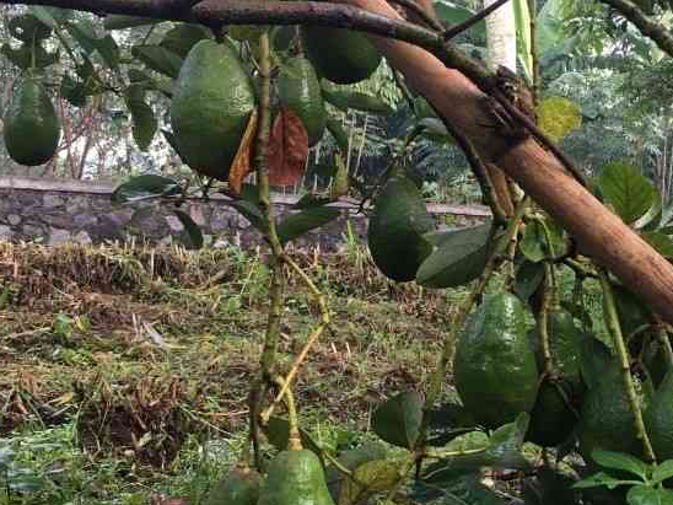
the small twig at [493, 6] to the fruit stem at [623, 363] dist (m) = 0.34
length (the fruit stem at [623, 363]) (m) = 0.18
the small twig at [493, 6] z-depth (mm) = 1021
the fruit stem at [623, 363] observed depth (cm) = 114
